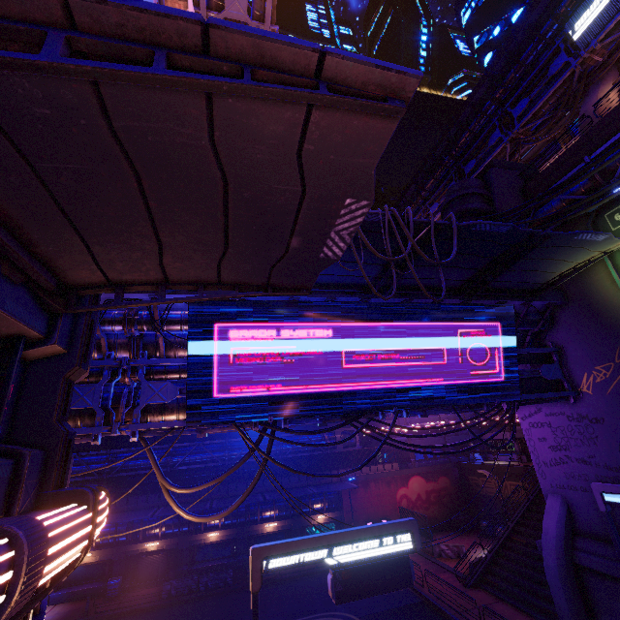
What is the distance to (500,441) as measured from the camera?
115ft

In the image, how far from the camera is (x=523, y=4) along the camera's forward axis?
199ft

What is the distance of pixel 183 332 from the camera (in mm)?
12094

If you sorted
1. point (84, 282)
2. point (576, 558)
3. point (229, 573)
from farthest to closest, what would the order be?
point (229, 573) > point (576, 558) > point (84, 282)

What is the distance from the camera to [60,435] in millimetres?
4680

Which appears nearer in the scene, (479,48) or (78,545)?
(78,545)

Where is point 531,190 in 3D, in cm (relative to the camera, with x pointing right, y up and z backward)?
(1473, 796, -2062)

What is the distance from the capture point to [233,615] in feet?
66.3

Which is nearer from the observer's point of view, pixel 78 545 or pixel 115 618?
pixel 78 545

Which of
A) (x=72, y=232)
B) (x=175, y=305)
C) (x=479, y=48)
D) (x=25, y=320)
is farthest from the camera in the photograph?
(x=479, y=48)

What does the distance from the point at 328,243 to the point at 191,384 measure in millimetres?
8243

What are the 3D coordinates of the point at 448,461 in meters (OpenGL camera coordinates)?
(15.73, -17.27, -35.31)

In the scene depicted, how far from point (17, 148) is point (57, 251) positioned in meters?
1.61

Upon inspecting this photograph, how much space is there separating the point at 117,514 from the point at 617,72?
192 ft

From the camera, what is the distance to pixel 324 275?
11773 mm

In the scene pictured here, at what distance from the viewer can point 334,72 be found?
8.11 ft

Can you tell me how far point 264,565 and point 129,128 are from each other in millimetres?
10660

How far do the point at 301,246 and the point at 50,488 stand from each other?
4997mm

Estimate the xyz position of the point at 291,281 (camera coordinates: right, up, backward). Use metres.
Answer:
(-0.34, 0.52, -5.62)

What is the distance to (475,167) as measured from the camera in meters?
41.3

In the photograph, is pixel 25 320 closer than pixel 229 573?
Yes

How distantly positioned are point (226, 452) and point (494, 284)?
26.5 meters

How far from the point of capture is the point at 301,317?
11.8 m
